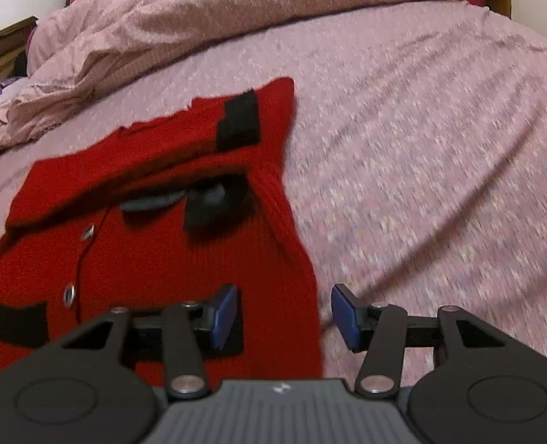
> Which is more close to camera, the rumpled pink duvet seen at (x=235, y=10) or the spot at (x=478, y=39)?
The spot at (x=478, y=39).
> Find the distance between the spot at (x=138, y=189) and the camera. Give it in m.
0.300 m.
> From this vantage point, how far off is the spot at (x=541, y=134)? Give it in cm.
22.5 cm.
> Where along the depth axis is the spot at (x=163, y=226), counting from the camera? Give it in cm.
27.2 cm.
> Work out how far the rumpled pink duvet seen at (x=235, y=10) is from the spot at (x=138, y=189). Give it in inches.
21.9 in.
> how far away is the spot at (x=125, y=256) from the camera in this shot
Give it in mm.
262 mm.
